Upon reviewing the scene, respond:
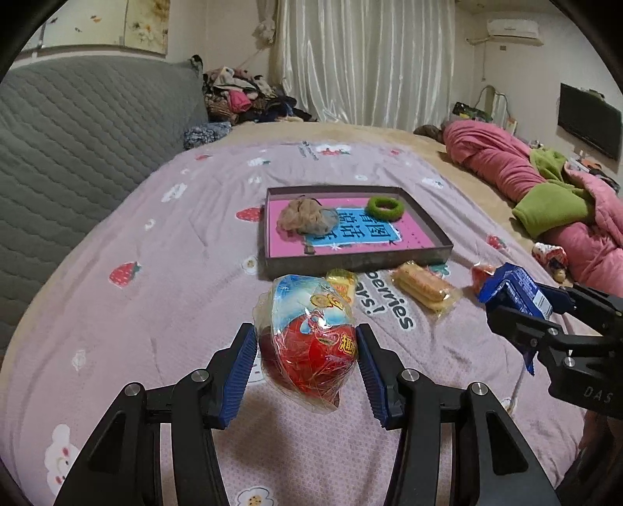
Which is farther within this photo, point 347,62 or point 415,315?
point 347,62

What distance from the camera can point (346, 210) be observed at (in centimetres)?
46.8

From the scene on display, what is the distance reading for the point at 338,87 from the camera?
78.06 inches

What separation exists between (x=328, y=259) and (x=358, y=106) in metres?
2.57

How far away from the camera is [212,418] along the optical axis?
0.06 metres

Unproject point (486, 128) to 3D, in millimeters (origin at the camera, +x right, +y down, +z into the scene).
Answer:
(753, -583, 677)

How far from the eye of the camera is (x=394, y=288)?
31.2cm

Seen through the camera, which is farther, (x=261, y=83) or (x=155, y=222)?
(x=261, y=83)

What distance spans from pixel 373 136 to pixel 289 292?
131.1 centimetres

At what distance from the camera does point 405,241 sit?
0.40m

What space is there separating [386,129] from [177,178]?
4.586 feet

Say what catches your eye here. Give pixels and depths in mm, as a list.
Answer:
- tray (362,260): 334 mm
- wrapped egg (308,343): 94 mm
- bed (156,311): 258 mm

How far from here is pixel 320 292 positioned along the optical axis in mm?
113

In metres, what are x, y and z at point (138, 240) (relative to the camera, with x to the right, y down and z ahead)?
(-0.315, -0.048, 0.365)

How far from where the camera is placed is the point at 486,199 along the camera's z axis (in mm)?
598

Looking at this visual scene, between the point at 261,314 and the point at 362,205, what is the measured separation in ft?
1.40

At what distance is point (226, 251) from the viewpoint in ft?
1.18

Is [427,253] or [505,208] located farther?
[505,208]
